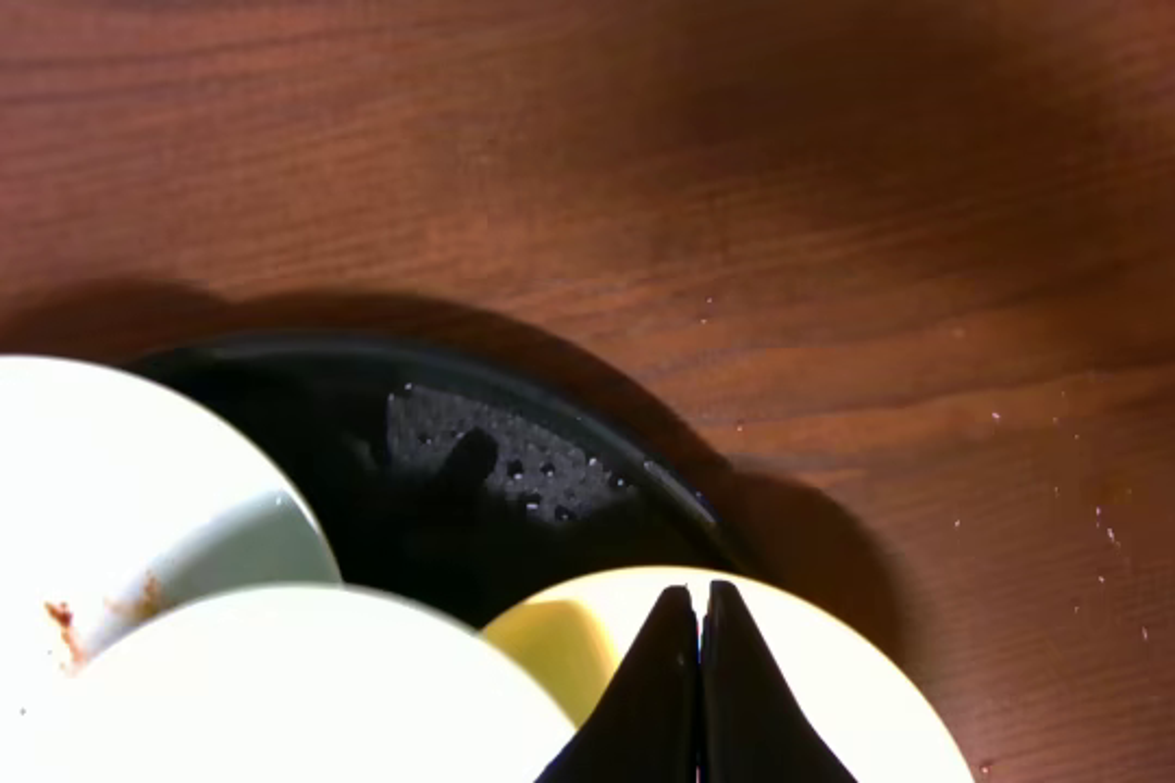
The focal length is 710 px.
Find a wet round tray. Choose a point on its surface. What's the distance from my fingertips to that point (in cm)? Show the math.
Where the fingertips would meet: pixel (688, 647), depth: about 9.5 cm
Wet round tray: pixel (486, 496), depth: about 24.5 cm
Forward = object depth - fingertip depth = 24.5 - 9.5 = 15.0 cm
Right of the fingertips: about -7.1 cm
Down from the fingertips: about 0.3 cm
Straight-line distance = sqrt(forward^2 + right^2 + down^2) = sqrt(15.0^2 + (-7.1)^2 + 0.3^2) = 16.6 cm
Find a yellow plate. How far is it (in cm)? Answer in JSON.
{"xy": [569, 631], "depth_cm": 23.1}
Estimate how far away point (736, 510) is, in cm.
24.9
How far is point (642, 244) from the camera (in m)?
0.251
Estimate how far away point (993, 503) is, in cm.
25.1
